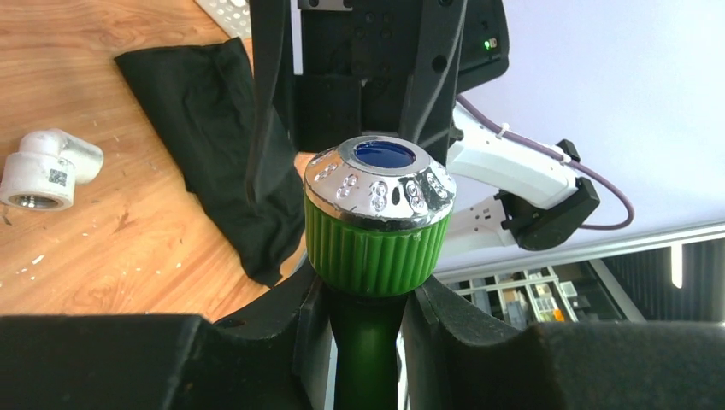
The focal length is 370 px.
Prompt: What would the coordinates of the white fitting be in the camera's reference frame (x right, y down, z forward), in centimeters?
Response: (-21.3, -3.2, 24.8)

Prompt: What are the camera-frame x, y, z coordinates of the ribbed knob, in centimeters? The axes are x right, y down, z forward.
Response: (0.2, -0.5, 8.7)

